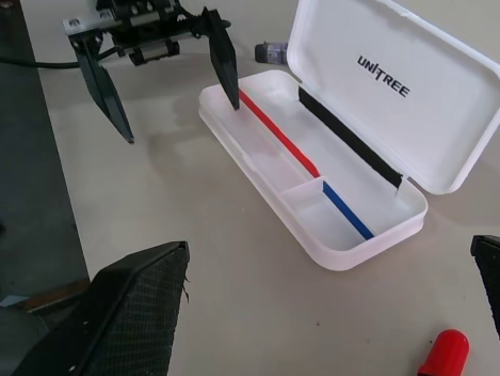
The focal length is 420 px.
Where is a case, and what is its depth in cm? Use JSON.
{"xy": [419, 100], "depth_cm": 28.6}
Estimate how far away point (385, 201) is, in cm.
30.0
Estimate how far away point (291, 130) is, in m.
0.351
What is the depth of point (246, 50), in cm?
45.3
